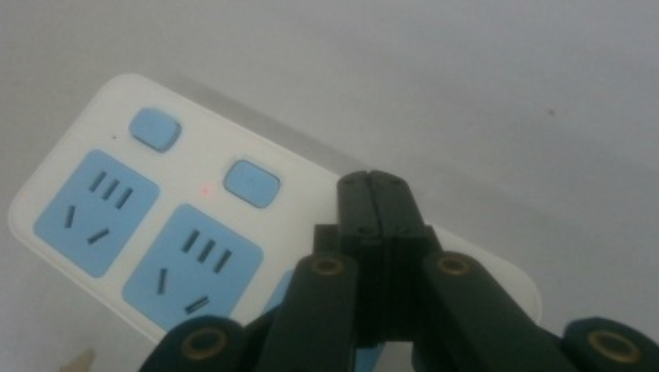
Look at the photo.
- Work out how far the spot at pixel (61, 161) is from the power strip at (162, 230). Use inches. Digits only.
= 1.9
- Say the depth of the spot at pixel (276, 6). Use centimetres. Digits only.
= 18.0
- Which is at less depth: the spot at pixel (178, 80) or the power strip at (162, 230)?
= power strip at (162, 230)
